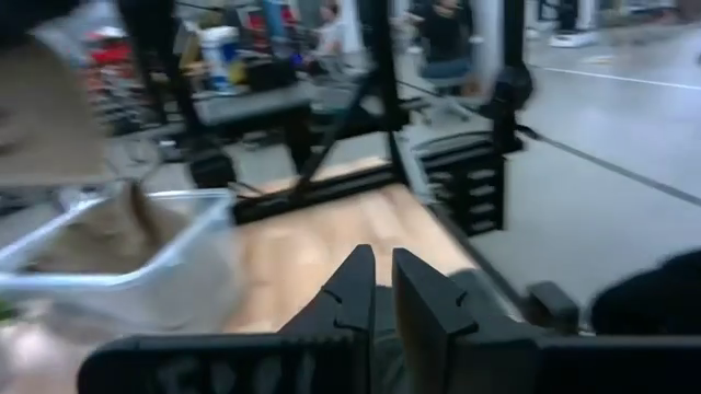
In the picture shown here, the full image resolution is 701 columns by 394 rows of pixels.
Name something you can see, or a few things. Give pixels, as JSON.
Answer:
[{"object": "clear plastic container", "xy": [121, 263]}]

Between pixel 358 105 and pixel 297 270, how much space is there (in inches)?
13.81

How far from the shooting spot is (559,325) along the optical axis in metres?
0.297

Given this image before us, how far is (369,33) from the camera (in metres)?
0.641

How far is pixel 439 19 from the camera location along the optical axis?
278.8 cm

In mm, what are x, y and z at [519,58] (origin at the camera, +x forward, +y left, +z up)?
(720, -340, 291)

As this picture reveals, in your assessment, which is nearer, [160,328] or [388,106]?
[160,328]

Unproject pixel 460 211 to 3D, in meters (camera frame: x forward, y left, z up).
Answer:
(1.009, -0.304, -0.031)

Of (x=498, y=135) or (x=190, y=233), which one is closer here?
(x=190, y=233)

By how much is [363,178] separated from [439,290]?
2.555 feet

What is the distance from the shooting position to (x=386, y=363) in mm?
399

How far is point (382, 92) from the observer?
0.710 meters

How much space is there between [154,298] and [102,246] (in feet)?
0.396

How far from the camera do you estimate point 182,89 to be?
0.589 metres

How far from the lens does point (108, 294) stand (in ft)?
1.326

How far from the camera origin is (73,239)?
447 millimetres

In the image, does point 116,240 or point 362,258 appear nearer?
point 362,258

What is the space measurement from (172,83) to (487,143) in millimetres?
712
